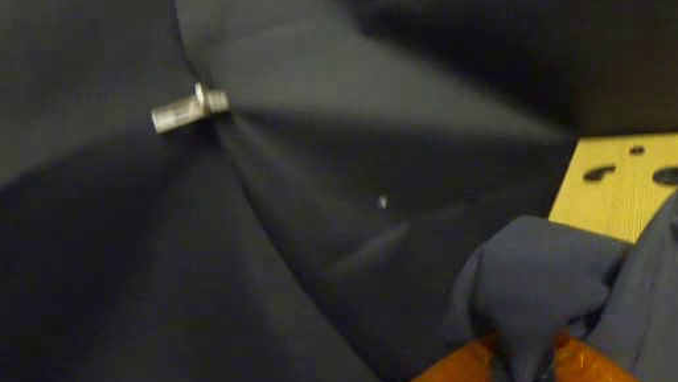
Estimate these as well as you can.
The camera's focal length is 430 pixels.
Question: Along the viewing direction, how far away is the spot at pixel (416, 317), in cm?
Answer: 61.5 centimeters

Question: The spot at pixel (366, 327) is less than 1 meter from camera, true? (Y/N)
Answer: Y

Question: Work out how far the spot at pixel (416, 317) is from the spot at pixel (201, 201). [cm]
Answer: 35.9 centimeters

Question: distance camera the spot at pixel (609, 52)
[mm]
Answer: 393 millimeters

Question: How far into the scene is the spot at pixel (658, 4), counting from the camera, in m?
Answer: 0.317 meters

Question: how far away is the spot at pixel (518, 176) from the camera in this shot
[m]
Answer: 0.545 meters

